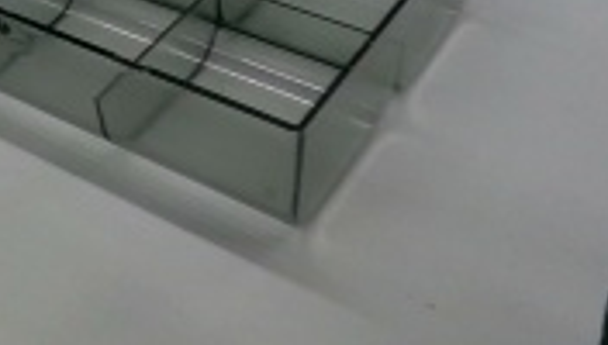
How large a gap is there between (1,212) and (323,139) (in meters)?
0.095

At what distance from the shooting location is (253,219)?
0.210 metres

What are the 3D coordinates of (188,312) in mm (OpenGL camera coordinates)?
(-30, -36, -188)

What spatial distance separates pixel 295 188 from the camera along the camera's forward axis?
185 mm

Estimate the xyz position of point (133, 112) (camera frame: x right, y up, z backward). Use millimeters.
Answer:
(-45, 16, -196)

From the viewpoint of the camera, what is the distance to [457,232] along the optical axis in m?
0.211

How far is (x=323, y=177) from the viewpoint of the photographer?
0.201 metres

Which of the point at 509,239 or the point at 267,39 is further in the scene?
the point at 267,39

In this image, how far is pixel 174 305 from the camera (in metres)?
0.189

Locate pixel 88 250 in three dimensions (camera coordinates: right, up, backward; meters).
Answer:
(-0.059, -0.021, -0.199)

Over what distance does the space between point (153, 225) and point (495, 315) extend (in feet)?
0.301

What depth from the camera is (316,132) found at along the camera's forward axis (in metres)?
0.177

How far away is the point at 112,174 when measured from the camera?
219 millimetres

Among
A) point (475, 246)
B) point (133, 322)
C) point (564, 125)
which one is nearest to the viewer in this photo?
point (133, 322)

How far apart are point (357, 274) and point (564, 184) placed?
6.6 cm

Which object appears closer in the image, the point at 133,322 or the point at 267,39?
the point at 133,322

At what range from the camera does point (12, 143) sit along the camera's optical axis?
22.5cm

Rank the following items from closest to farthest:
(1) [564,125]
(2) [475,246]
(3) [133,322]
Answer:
(3) [133,322] < (2) [475,246] < (1) [564,125]

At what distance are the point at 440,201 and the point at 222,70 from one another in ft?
0.260

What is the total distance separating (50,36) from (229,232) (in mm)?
70

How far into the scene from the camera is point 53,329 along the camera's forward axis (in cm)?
18.2

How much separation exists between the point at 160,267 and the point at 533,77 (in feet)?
0.436
